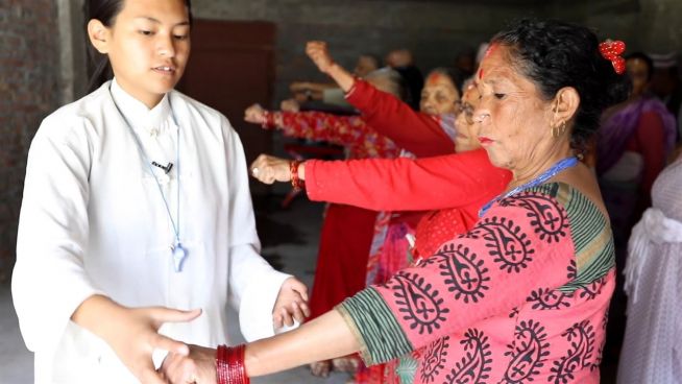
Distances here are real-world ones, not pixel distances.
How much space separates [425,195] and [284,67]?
21.6 feet

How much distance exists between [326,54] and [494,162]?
1.33 m

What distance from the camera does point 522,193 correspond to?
111 cm

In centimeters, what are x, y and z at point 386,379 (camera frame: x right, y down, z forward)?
(17, 70, 227)

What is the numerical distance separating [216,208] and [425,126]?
1.28 m

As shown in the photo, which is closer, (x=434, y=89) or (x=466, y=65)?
(x=434, y=89)

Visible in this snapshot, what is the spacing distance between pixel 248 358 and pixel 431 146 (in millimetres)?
1646

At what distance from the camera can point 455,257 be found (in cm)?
102

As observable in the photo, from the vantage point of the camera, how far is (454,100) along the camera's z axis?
2.81 meters

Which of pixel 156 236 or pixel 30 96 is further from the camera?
pixel 30 96

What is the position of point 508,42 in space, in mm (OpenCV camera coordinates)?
(340, -304, 1233)

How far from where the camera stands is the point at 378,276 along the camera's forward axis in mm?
2838

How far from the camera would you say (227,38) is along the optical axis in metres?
7.66

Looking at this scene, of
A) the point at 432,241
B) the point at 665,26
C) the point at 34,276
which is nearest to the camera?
the point at 34,276

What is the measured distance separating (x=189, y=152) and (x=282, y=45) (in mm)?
6819

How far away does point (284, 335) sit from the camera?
101cm

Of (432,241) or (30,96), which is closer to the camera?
(432,241)

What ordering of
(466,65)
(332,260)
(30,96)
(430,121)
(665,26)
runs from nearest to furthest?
(430,121), (332,260), (30,96), (665,26), (466,65)

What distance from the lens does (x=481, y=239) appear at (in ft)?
3.39

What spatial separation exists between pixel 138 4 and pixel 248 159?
22.7 feet

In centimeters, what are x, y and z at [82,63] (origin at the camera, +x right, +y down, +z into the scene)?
(-203, -101, 478)

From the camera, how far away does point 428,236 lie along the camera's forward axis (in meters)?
1.81

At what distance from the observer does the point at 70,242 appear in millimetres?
1038
